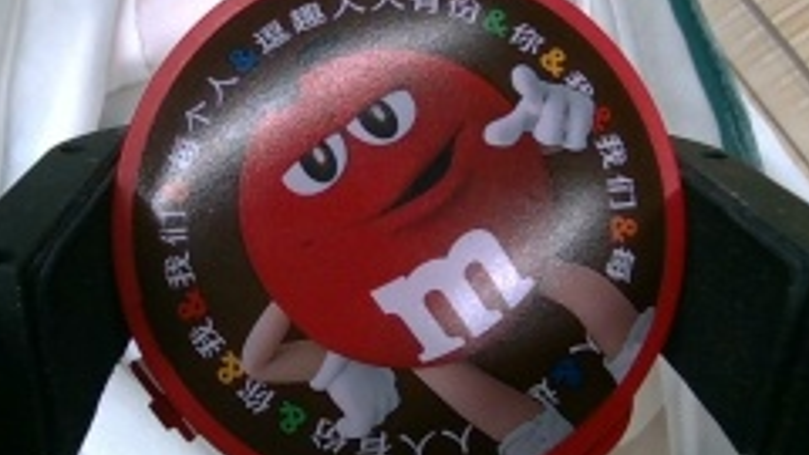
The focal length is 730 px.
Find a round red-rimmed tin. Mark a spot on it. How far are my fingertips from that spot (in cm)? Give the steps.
Where the fingertips would meet: pixel (402, 192), depth ~ 11.2 cm
Round red-rimmed tin: pixel (399, 203), depth ~ 8.5 cm
Ahead = object depth - fingertip depth = 8.5 - 11.2 = -2.7 cm
Right of the fingertips ~ -0.3 cm
Down from the fingertips ~ 0.1 cm
Straight-line distance = sqrt(ahead**2 + right**2 + down**2) = sqrt((-2.7)**2 + (-0.3)**2 + 0.1**2) = 2.7 cm
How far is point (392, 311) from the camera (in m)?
0.085
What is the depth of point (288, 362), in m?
0.085
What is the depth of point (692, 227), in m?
0.087
